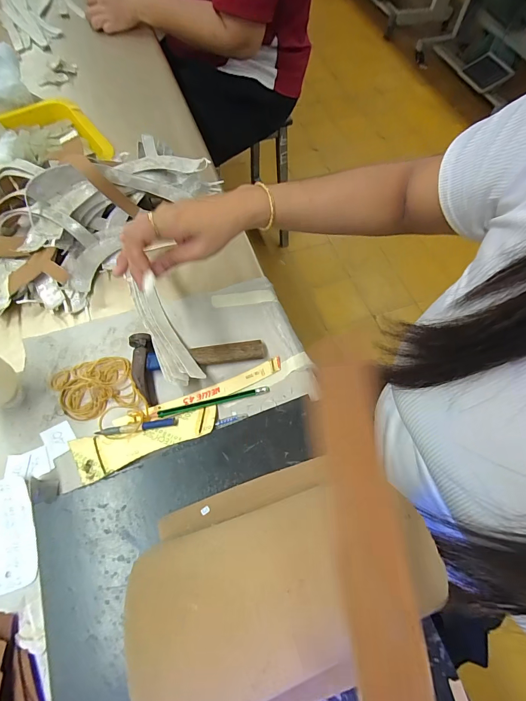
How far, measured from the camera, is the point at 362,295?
1.397m

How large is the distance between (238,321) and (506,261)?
31.5 centimetres

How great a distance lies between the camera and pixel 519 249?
7.84 inches

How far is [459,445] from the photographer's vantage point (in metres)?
0.226

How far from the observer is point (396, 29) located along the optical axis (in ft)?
6.855

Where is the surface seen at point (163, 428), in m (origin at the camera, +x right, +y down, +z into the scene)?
(-0.113, 0.088, 0.390)

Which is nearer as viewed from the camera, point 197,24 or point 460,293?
point 460,293

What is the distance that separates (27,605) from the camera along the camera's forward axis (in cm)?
31.7

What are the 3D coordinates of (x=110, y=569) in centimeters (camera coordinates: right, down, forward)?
(-13.3, 19.1, 29.9)

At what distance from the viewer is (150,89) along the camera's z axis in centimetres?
70.7

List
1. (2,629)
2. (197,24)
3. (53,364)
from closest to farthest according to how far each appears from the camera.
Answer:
(2,629), (53,364), (197,24)

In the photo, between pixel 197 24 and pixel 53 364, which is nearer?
pixel 53 364

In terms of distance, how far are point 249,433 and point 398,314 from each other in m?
1.154

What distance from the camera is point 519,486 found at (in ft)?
0.641

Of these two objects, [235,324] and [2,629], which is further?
[235,324]

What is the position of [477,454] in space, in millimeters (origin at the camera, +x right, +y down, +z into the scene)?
(135, 66, 217)

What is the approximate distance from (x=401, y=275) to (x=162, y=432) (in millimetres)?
1257

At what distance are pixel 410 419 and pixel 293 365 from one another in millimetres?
195

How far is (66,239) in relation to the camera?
17.61 inches

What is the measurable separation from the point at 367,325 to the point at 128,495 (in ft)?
3.758

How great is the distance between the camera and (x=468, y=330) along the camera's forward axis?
214mm

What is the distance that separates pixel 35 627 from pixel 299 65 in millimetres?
1163

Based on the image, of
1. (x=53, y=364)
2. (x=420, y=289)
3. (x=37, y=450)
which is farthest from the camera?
(x=420, y=289)
